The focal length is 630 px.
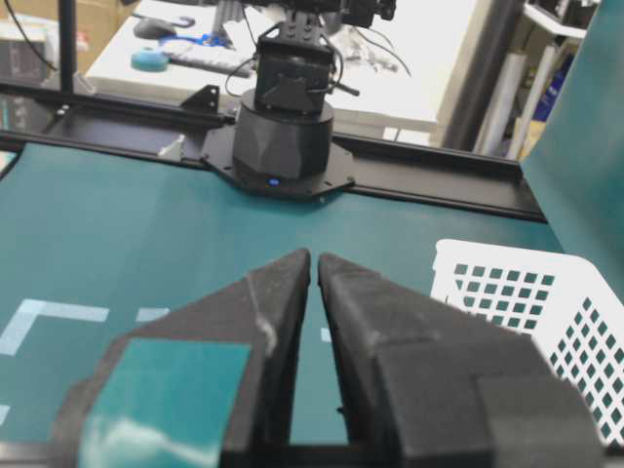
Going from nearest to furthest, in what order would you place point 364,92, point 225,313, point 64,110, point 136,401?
point 136,401 < point 225,313 < point 64,110 < point 364,92

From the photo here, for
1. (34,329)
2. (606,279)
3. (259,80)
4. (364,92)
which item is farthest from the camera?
(364,92)

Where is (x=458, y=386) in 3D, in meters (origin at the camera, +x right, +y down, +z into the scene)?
(0.019, 0.018, 0.079)

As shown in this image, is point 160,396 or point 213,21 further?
point 213,21

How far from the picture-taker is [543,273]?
539mm

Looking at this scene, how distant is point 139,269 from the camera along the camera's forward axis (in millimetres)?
619

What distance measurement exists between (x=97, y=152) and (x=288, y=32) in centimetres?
28.4

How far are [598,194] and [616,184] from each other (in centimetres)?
4.0

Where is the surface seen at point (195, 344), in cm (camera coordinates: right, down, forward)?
(-1.6, 1.5, 9.2)

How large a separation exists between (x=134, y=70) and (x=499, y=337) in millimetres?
1245

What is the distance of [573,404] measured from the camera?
0.078 m

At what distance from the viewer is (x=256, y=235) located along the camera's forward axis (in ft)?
2.324

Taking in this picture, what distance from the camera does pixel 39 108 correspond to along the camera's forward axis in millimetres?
949

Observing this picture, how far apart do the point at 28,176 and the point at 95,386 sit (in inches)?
28.19

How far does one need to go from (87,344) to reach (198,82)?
2.679ft

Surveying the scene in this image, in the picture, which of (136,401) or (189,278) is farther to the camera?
(189,278)

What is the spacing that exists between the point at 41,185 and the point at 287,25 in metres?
0.341

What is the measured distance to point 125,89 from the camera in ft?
3.905

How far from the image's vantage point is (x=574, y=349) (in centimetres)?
52.3

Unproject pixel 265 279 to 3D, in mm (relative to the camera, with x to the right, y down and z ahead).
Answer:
(-8, 7, 126)

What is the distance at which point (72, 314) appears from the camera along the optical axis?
549mm

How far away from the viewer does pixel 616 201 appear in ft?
2.322

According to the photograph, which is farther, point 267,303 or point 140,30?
point 140,30
